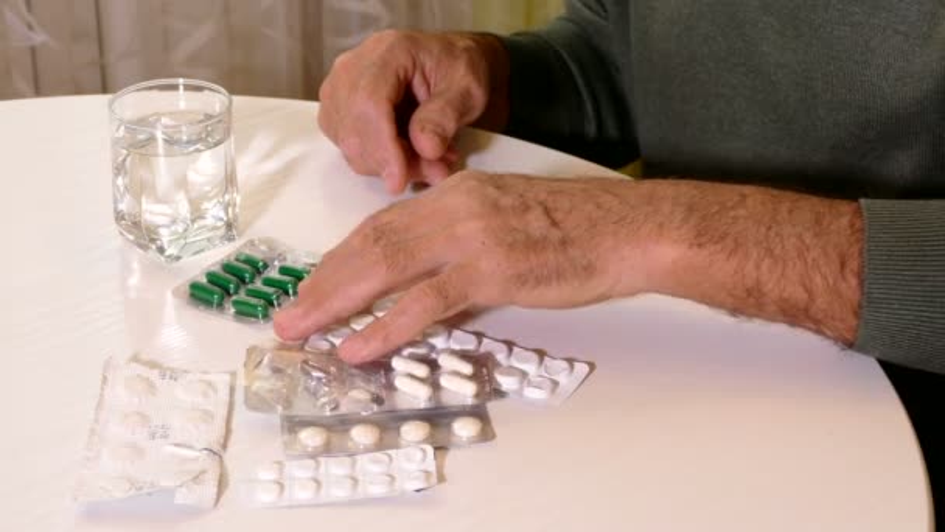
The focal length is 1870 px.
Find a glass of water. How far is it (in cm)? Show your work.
Pixel: (173, 167)
Endpoints: (165, 80), (182, 257)
Apparent size = √((182 − 165)² + (257 − 80)²) = 178 px
Real size ≈ 8.7 cm
Distance from the camera = focal length × real size ÷ apparent size = 1870 × 8.7 ÷ 178 = 91.4 cm
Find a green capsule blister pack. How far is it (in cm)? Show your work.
Pixel: (249, 280)
Endpoints: (177, 297), (317, 260)
Apparent size = √((317 − 177)² + (297 − 260)²) = 145 px
Real size ≈ 6.7 cm
Distance from the camera = focal length × real size ÷ apparent size = 1870 × 6.7 ÷ 145 = 86.4 cm
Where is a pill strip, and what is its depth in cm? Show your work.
Pixel: (386, 431)
Endpoints: (282, 437), (491, 423)
Apparent size = √((491 − 282)² + (437 − 423)²) = 209 px
Real size ≈ 8.7 cm
Distance from the camera = focal length × real size ÷ apparent size = 1870 × 8.7 ÷ 209 = 77.8 cm
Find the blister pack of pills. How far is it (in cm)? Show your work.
Pixel: (359, 383)
Endpoints: (247, 380), (490, 383)
Apparent size = √((490 − 247)² + (383 − 380)²) = 243 px
Real size ≈ 10.4 cm
Distance from the camera = focal length × real size ÷ apparent size = 1870 × 10.4 ÷ 243 = 80.0 cm
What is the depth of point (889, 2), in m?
0.979
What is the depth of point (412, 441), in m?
0.771
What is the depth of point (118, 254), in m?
0.903
